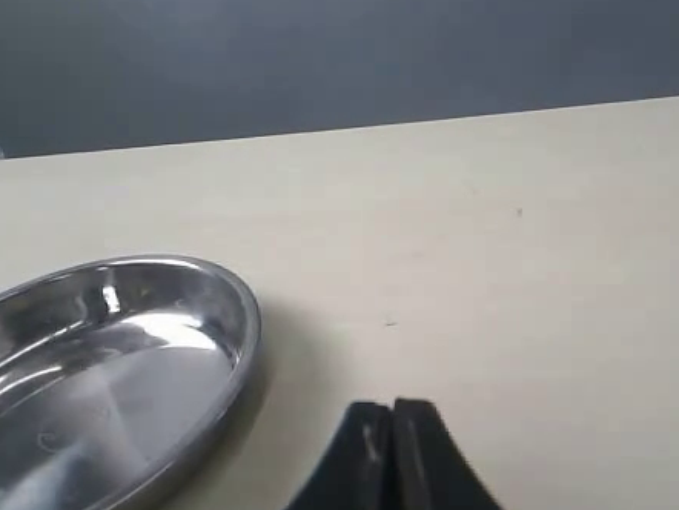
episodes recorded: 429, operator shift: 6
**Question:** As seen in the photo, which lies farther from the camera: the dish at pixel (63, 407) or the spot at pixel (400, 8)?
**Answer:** the spot at pixel (400, 8)

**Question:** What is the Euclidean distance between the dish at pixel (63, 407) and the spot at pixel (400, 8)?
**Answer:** 645 mm

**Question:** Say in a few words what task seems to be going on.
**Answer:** Unclear; perhaps approaching a metal dish

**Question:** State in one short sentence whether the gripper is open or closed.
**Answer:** The gripper is closed.

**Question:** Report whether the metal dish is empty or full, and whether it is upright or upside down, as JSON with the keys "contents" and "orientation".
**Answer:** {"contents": "empty", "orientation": "upright"}

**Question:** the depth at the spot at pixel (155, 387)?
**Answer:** 403 mm

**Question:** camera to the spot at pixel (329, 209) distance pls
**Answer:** 542 mm

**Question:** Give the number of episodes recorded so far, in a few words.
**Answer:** 429 episodes

